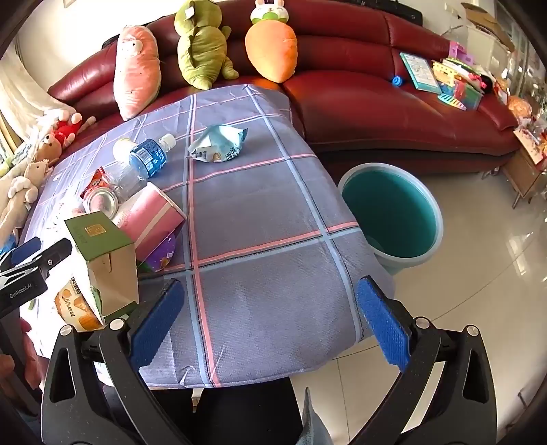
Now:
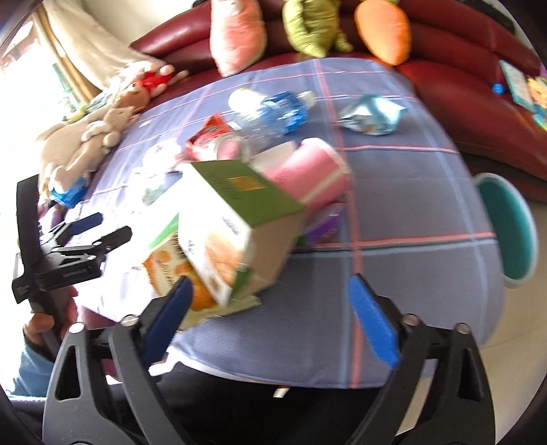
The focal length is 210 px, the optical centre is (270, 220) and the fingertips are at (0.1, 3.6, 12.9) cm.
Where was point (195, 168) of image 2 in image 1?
[66, 224]
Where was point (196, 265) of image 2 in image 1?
[85, 297]
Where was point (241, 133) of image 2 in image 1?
[112, 185]
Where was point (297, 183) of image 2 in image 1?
[136, 222]
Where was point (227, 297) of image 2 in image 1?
[101, 317]
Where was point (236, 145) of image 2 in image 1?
[103, 198]
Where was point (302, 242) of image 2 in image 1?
[147, 269]
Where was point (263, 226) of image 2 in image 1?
[95, 260]
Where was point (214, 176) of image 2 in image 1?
[76, 228]
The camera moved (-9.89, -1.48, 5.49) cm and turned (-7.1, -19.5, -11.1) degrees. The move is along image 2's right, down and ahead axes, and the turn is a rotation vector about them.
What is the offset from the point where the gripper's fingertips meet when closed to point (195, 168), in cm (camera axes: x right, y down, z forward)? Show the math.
Match in image 1: (66, 224)
Lens distortion: too large to triangulate
Estimated depth ≈ 15.9 cm
Right of the camera ≈ -6.1 cm
Down from the camera ≈ -4.3 cm
Offset = (right, down, depth) - fingertips = (-6.1, -4.3, 15.9) - (0.1, 3.6, 12.9) = (-6.2, -7.9, 3.0) cm
Between the fingers? no
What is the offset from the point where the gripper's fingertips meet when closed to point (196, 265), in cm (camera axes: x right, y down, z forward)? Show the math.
Match in image 1: (85, 297)
Lens distortion: too large to triangulate
Estimated depth ≈ 18.8 cm
Right of the camera ≈ -7.1 cm
Down from the camera ≈ 4.2 cm
Offset = (right, down, depth) - fingertips = (-7.1, 4.2, 18.8) - (0.1, 3.6, 12.9) = (-7.2, 0.6, 5.9) cm
Between the fingers? no
